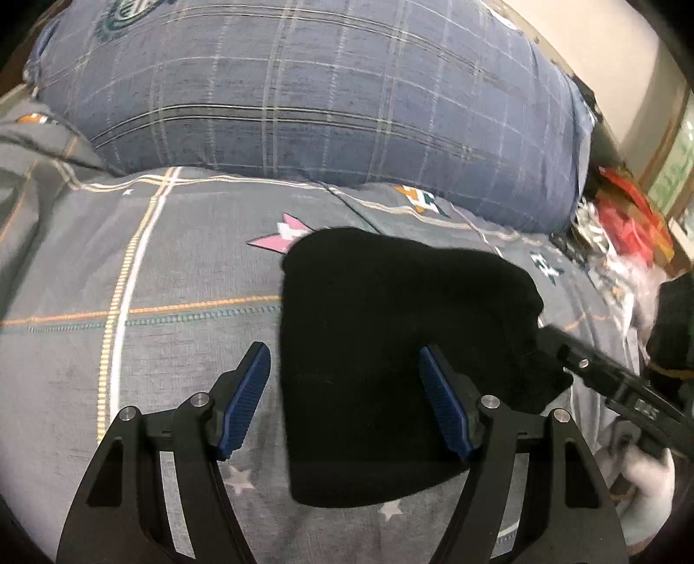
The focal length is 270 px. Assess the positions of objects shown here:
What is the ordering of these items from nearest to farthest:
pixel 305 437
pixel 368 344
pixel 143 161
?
pixel 305 437 → pixel 368 344 → pixel 143 161

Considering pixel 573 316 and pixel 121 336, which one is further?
pixel 573 316

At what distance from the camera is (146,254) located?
17.9 centimetres

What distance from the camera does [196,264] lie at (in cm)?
18.8

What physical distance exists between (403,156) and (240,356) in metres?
0.356

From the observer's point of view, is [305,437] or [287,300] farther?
[287,300]

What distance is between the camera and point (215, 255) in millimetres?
199

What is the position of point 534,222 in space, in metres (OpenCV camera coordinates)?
(0.459, -0.151, 0.516)

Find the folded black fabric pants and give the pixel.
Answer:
(391, 373)

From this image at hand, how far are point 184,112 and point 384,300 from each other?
0.336m

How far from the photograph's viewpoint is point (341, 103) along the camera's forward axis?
0.298 metres

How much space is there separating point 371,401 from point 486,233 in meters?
0.373

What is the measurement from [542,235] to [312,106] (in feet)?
2.014

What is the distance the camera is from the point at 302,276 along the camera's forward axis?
0.453 ft

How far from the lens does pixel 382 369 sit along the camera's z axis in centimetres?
11.4

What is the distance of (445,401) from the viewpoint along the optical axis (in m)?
0.082

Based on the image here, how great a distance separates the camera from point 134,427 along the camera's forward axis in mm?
53

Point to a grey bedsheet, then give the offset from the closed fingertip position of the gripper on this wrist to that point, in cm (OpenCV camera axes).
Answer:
[143, 347], offset (-12.7, 0.5, 0.1)

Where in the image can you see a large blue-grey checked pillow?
(312,91)

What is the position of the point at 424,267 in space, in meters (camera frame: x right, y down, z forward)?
(0.047, -0.010, 0.150)
